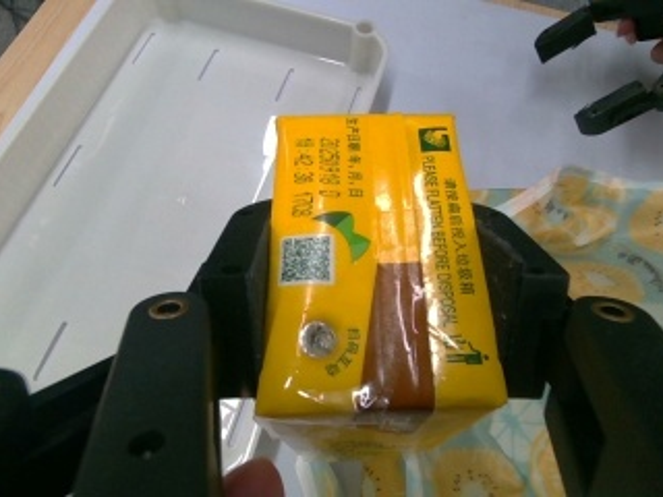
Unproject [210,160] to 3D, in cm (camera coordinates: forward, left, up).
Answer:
(32.0, 8.6, 6.2)

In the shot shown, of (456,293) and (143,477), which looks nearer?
(143,477)

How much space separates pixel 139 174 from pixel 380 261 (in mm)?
271

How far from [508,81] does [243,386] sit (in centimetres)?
35.6

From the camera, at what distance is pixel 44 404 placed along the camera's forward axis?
0.066 m

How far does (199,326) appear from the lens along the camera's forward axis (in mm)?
71

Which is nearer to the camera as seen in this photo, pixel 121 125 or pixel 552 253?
pixel 552 253

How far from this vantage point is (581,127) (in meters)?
0.296

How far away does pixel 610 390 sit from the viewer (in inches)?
2.36

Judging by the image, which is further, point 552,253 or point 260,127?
point 260,127

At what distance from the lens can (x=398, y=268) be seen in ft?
0.295

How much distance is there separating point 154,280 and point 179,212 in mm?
49

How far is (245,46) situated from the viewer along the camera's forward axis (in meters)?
0.361

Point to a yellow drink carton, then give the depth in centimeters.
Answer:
[378, 257], 9.1 centimeters

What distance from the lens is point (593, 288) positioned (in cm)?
22.8

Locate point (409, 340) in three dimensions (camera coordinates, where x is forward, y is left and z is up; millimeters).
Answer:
(84, -14, -17)

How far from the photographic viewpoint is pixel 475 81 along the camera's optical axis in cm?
35.8

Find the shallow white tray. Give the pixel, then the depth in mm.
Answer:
(102, 187), 309 mm

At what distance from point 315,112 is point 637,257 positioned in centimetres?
23.0
